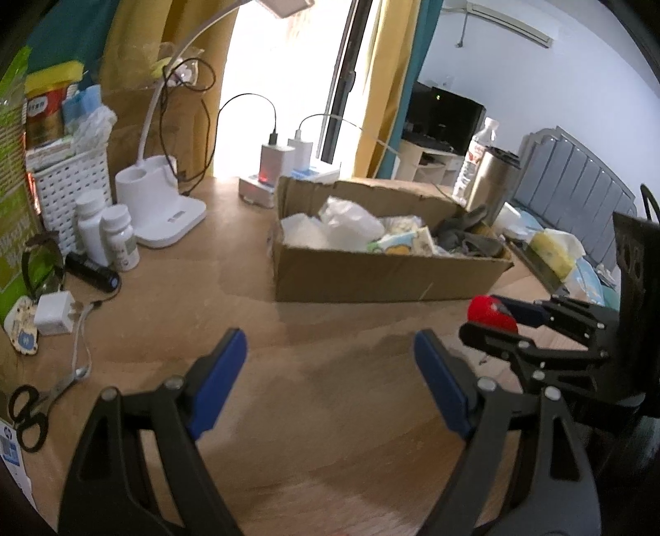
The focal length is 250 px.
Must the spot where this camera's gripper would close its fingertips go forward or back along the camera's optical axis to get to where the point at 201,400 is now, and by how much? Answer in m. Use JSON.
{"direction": "back", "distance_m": 0.063}

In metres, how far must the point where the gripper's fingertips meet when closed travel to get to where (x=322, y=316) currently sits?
0.088

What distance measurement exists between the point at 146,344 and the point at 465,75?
95.57 inches

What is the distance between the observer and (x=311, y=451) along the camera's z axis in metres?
0.128

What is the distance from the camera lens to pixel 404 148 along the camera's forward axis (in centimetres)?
120.4

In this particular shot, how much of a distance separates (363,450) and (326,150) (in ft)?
4.468

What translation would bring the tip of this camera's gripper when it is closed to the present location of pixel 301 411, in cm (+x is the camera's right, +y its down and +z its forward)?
(-1.7, 6.2, 1.9)

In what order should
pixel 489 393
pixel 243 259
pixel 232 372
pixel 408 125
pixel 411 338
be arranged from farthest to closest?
pixel 408 125 → pixel 243 259 → pixel 411 338 → pixel 232 372 → pixel 489 393

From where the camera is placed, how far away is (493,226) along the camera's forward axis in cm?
46.1

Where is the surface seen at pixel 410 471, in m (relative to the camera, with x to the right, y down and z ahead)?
(0.056, 0.139, 0.122)

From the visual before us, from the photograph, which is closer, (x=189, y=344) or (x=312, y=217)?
(x=189, y=344)

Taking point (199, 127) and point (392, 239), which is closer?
point (392, 239)

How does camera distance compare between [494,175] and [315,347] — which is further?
[494,175]

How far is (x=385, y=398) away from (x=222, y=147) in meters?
1.395

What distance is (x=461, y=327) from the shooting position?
152mm

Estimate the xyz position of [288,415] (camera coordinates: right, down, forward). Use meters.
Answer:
(-0.026, 0.099, 0.145)

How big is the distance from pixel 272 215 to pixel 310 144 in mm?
152

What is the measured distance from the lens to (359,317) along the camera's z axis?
225 mm

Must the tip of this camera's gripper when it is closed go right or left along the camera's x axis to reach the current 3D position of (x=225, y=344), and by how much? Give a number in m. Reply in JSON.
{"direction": "left", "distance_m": 0.043}

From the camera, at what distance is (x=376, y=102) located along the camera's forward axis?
854 millimetres

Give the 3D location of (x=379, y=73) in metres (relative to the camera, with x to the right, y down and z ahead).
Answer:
(0.205, -0.761, 0.769)

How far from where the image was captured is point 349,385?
171 millimetres

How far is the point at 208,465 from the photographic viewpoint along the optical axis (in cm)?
10.4

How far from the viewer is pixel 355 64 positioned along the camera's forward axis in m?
0.937

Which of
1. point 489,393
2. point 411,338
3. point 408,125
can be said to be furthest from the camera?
point 408,125

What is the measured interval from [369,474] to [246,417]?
0.089 meters

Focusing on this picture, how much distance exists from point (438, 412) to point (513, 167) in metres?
0.443
